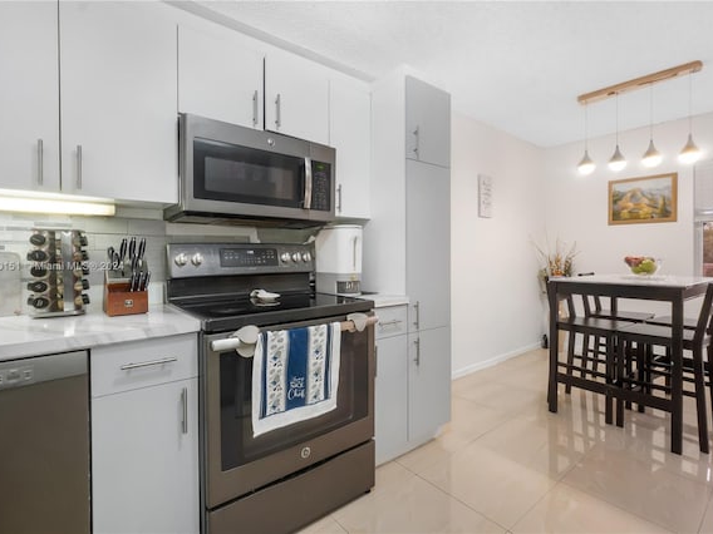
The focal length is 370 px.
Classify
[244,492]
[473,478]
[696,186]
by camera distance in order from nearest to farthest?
[244,492] → [473,478] → [696,186]

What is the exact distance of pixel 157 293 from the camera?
6.21 feet

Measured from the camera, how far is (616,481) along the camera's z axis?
1845mm

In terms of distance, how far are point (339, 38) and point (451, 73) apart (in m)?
0.91

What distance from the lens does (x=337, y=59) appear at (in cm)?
238

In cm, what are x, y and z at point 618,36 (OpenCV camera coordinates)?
(158, -139, 217)

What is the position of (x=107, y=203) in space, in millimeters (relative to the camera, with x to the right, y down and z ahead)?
(-1142, -291, 1709)

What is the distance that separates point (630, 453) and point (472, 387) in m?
1.25

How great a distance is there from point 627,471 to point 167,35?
3.11m

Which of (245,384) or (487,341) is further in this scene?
(487,341)

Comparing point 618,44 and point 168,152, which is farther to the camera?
point 618,44

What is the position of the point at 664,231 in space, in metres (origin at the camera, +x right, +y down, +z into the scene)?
(3.12, -0.36, 3.64)

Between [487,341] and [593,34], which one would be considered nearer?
[593,34]

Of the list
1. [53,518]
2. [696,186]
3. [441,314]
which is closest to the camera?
[53,518]

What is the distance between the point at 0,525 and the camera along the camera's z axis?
3.53 ft

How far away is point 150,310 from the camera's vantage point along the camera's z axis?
171 cm

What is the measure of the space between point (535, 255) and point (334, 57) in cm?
334

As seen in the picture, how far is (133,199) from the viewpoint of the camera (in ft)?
5.14

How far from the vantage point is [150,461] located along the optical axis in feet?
4.26

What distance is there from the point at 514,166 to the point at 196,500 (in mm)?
4143

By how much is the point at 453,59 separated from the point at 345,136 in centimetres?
95

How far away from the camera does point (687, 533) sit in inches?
58.9

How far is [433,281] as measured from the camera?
227 cm
